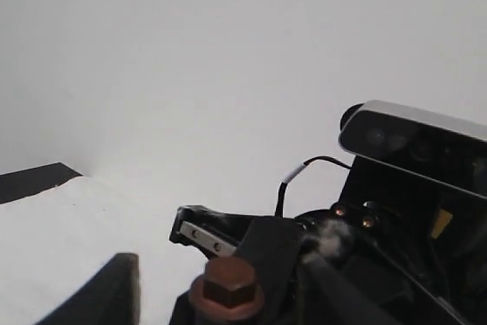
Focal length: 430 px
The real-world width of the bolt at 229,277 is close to 0.6 inches.
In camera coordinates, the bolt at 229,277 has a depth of 4.8 inches.
